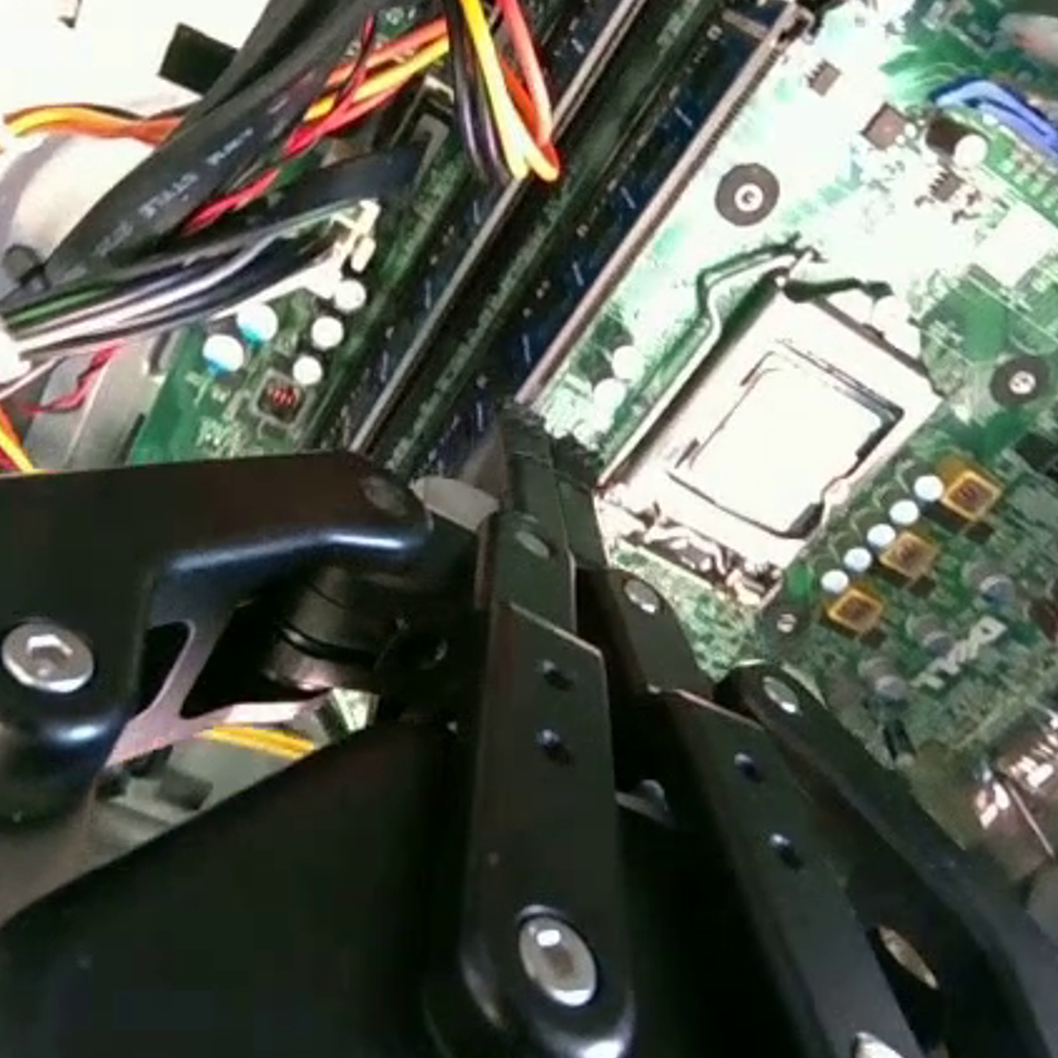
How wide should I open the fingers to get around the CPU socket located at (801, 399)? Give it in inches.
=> about 2.2 inches
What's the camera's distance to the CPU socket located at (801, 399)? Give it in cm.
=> about 20.4 centimetres
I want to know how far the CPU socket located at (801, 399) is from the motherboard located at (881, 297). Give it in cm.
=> about 2.5 centimetres
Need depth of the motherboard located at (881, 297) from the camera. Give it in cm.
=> about 19.5 centimetres
